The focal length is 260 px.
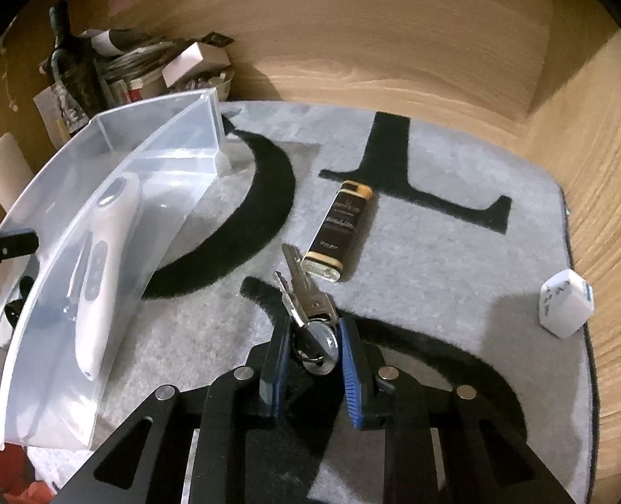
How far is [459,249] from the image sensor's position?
159 mm

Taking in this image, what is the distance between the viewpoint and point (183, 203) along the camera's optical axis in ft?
0.62

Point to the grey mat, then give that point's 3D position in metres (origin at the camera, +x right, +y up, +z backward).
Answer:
[402, 278], at (0.056, -0.016, -0.147)

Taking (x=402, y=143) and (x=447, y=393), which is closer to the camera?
(x=447, y=393)

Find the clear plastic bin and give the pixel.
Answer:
[61, 303]

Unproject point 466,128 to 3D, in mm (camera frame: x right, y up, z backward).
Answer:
(218, 177, -284)

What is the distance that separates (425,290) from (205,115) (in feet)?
0.64

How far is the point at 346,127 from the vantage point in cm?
25.1

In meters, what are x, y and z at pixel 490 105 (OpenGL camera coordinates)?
(0.241, 0.202, -0.240)

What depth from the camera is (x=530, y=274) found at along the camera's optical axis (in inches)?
5.62

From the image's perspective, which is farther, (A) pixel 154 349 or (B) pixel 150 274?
(B) pixel 150 274

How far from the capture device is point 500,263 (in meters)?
0.15

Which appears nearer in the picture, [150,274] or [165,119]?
[150,274]

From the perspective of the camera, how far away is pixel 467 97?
0.815 feet

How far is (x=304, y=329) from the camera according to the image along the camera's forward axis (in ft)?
0.39

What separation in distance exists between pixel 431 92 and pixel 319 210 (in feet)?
0.84

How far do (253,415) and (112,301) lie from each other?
0.12 meters

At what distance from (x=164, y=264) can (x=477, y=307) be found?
0.21 metres

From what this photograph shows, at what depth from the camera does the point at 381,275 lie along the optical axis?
0.488 feet

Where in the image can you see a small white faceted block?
[565, 305]
